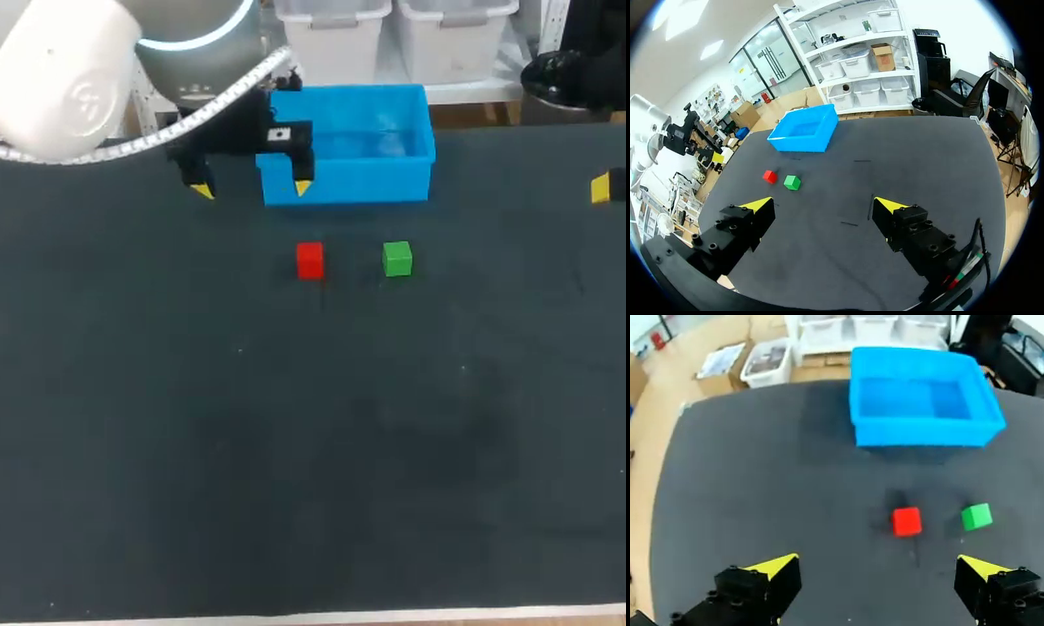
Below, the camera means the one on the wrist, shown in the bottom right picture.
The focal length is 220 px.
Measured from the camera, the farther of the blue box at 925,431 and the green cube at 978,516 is the blue box.
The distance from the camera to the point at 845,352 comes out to 1.400 metres.
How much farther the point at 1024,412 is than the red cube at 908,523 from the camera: 0.090 metres.
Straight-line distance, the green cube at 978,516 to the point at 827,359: 1.482 metres.
